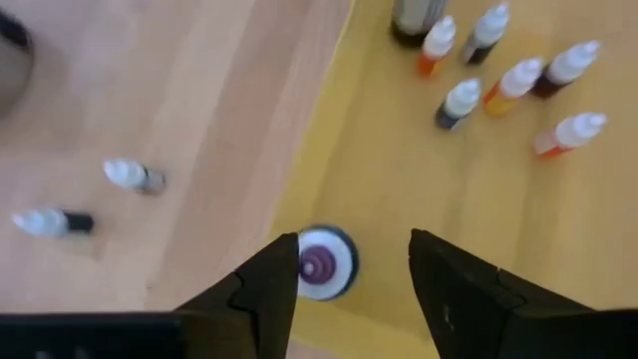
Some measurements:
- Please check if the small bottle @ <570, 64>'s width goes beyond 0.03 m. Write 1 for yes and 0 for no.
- 0
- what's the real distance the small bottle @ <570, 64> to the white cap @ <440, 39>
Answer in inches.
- Approximately 3 in
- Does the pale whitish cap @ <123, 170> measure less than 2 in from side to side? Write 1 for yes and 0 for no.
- 1
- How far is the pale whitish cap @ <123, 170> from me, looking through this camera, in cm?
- Approximately 20 cm
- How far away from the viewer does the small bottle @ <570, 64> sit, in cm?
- Approximately 20 cm
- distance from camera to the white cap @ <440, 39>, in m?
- Approximately 0.20 m
